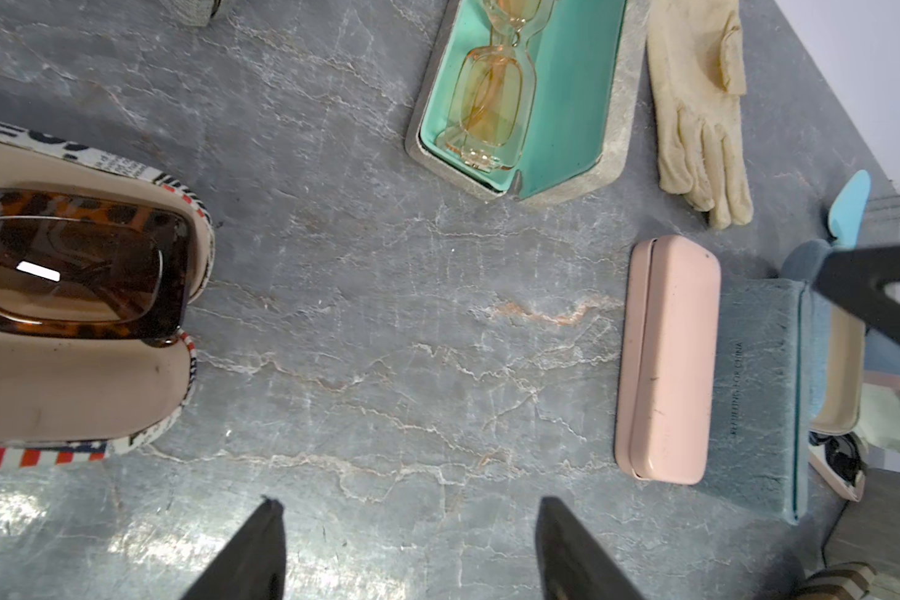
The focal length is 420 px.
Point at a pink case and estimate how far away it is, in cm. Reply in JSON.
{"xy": [674, 283], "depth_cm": 29.2}
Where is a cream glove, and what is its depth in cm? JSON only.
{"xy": [694, 26], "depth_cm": 37.6}
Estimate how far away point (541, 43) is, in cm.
25.7
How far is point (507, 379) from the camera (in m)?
0.261
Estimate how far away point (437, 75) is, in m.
0.230
